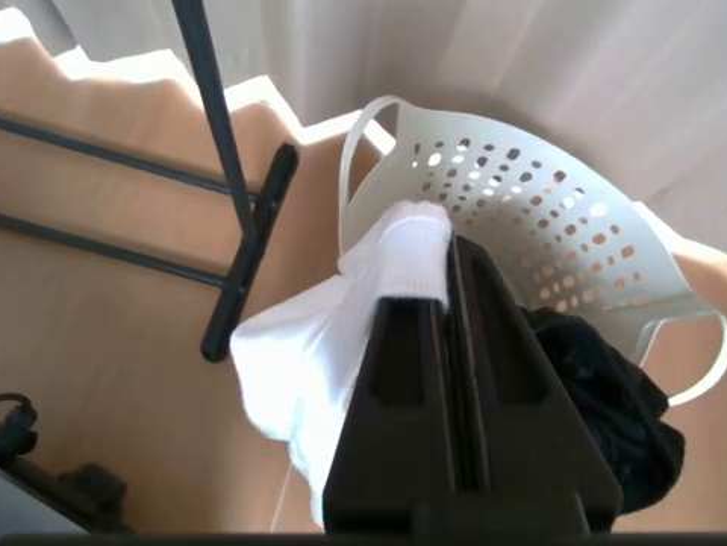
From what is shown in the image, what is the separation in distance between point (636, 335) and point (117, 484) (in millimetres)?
721

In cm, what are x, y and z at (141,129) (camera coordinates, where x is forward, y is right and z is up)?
(92.6, -40.1, 26.0)

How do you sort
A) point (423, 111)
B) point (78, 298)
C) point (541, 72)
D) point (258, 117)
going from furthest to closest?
point (258, 117), point (78, 298), point (541, 72), point (423, 111)

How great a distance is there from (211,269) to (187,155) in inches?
8.96

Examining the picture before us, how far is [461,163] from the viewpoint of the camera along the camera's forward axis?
683 millimetres

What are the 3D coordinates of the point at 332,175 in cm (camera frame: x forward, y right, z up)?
(93.7, -5.6, 18.4)

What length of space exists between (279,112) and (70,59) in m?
0.38

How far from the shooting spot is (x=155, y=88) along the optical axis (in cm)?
95.9

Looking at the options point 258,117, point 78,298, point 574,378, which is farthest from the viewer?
point 258,117

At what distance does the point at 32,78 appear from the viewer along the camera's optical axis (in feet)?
3.07

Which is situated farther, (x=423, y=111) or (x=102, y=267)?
(x=102, y=267)

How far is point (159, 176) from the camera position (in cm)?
89.5

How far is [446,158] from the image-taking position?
2.203ft

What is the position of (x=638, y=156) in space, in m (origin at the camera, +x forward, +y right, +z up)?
(0.775, 0.455, 0.192)

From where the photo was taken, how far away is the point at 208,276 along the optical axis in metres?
0.83

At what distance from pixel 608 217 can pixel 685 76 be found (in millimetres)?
208

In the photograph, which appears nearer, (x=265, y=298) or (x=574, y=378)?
(x=574, y=378)

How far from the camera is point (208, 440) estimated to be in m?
0.76

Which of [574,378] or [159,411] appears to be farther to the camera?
[159,411]

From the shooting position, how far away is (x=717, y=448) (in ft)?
2.83

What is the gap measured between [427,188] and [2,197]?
70.0 cm

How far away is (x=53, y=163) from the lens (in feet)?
2.90

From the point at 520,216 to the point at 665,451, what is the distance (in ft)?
1.35
